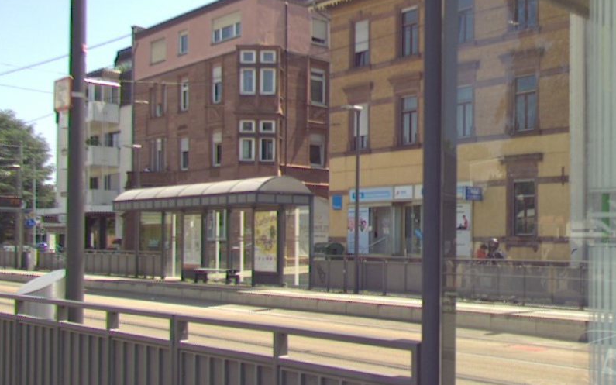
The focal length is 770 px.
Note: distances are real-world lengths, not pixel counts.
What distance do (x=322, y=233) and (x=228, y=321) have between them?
27313 millimetres

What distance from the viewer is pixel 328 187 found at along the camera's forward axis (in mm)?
43783

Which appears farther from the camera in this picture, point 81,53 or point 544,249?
point 544,249

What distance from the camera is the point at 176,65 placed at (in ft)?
158

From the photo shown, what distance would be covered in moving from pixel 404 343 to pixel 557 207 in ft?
52.1

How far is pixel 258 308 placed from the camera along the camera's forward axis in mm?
19115

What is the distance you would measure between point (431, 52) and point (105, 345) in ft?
27.2

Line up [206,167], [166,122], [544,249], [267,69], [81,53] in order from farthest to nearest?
[166,122] → [206,167] → [267,69] → [544,249] → [81,53]

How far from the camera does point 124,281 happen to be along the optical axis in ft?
92.8

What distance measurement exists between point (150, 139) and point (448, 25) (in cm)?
4886

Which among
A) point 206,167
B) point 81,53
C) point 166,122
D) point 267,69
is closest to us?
point 81,53

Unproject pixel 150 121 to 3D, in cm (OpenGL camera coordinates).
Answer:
(-937, 421, -5027)

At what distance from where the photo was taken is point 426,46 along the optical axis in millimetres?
2510

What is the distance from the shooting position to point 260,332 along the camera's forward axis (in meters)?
14.1

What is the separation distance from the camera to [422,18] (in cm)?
252

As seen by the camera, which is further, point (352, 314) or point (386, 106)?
point (386, 106)

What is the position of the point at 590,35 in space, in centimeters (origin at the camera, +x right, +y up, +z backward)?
(78, 43, -206)

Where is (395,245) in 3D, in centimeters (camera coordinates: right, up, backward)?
(381, -221, -3302)

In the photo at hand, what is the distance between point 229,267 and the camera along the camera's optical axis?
80.4 ft

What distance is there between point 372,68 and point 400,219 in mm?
6634

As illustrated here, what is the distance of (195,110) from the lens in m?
46.1

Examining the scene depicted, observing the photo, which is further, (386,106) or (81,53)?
(386,106)

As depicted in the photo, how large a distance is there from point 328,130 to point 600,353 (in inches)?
1322
